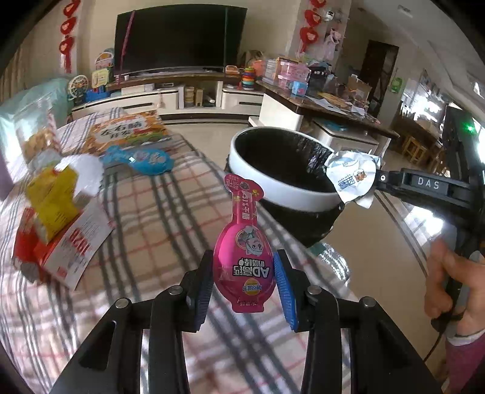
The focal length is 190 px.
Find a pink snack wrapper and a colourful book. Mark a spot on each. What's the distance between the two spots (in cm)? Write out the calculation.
Pink snack wrapper: at (244, 258), depth ≈ 10.2 cm
Colourful book: at (127, 133), depth ≈ 25.6 cm
Gap in the image plane ≈ 25.6 cm
Depth gap = 25.6 - 10.2 = 15.4 cm
Distance = sqrt(gap in the image plane^2 + depth gap^2) = sqrt(25.6^2 + 15.4^2) = 29.9 cm
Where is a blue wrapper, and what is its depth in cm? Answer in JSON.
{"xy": [142, 161], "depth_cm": 21.2}
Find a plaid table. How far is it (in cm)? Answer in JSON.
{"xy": [158, 230], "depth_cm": 16.4}
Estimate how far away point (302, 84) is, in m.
0.944
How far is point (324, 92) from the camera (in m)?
1.278
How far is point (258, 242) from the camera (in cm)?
11.1
